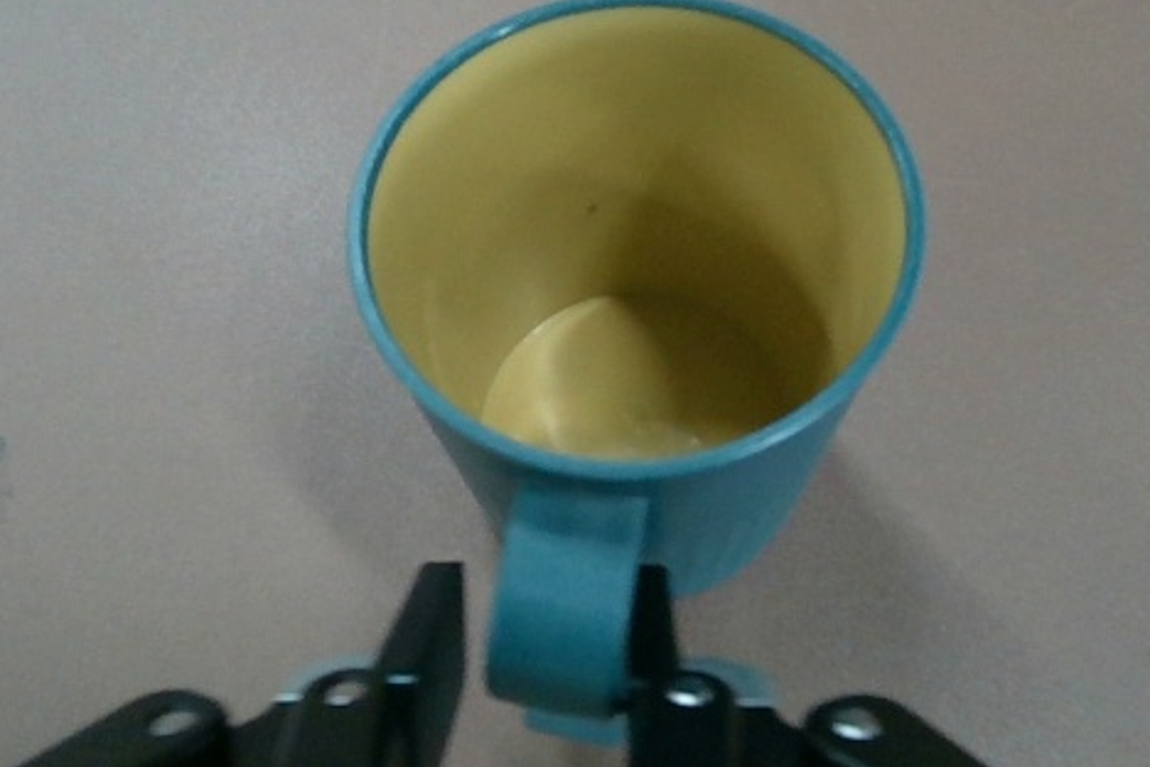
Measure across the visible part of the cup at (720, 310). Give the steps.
Actual size: about 7.4 cm
Edges: (426, 412), (923, 240)
Size in pixels = sqrt((923 - 426)^2 + (412 - 240)^2) = 526 px
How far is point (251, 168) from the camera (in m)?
0.262
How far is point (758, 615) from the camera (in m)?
0.199
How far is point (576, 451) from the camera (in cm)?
21.7
